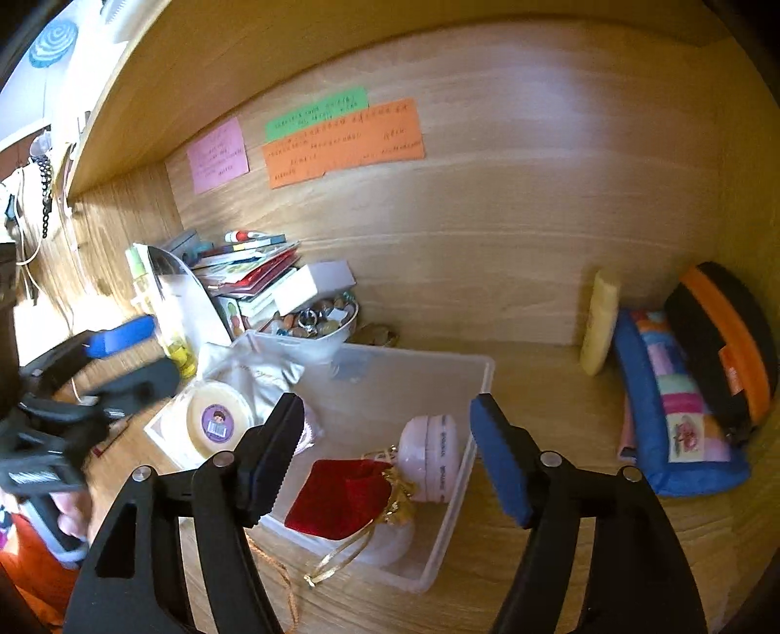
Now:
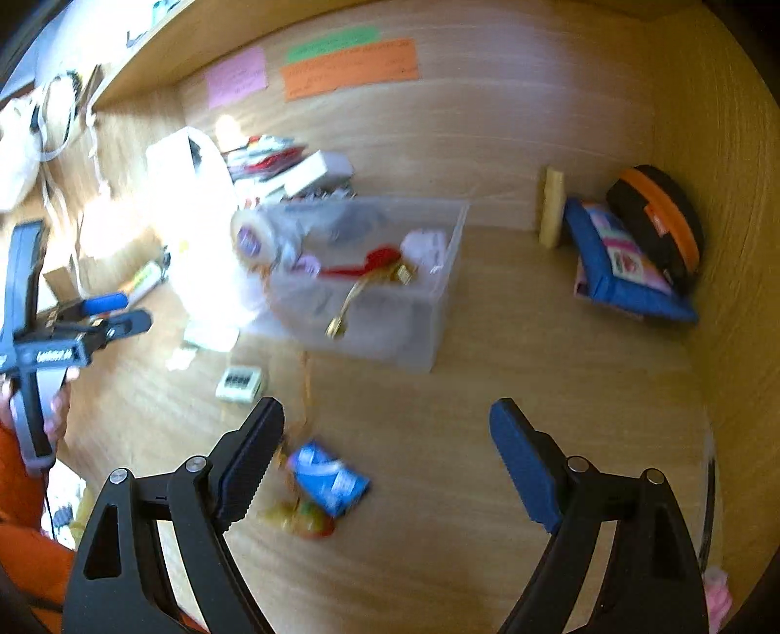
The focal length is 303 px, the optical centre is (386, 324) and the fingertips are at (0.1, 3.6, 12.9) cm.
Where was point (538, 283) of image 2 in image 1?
[576, 436]
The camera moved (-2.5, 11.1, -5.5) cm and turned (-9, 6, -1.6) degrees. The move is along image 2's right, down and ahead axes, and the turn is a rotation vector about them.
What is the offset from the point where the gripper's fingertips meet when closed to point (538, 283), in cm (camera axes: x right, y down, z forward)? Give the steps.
In image 1: (576, 436)
Lens distortion: too large to triangulate
Depth: about 28.3 cm
Right of the camera: about 15.8 cm
Down from the camera: about -4.2 cm
Offset = (right, down, depth) - fingertips = (15.8, -4.2, 28.3) - (0.1, 3.6, 12.9) = (15.7, -7.8, 15.4) cm
Would the fingertips close on that exact spot? no
